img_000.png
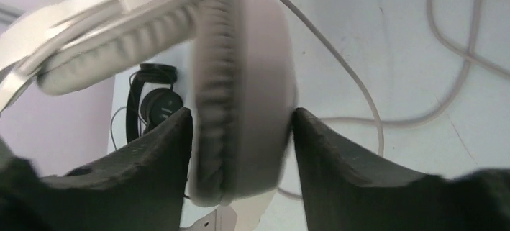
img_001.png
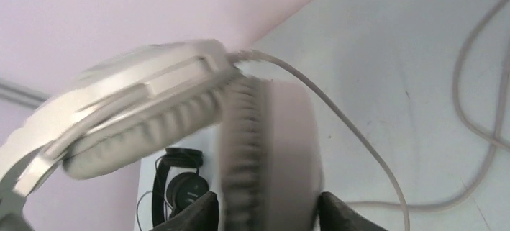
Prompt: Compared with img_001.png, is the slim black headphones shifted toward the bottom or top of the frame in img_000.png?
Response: top

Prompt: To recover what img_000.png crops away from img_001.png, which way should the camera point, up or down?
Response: up

